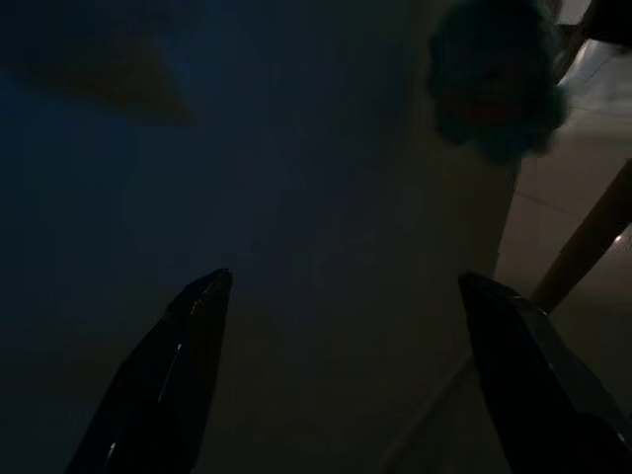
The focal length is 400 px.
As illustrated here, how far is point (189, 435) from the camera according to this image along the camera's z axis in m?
0.08

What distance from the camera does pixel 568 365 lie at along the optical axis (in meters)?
0.07

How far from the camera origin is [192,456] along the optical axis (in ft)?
0.25

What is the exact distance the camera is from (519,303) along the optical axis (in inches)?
3.34

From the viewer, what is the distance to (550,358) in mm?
71

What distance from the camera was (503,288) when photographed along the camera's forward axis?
9.5 cm

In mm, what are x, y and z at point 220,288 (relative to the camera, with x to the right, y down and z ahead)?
(-25, 14, 105)

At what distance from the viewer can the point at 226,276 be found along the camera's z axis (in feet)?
0.36

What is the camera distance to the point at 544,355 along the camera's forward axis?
71mm

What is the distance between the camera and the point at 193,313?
0.09m
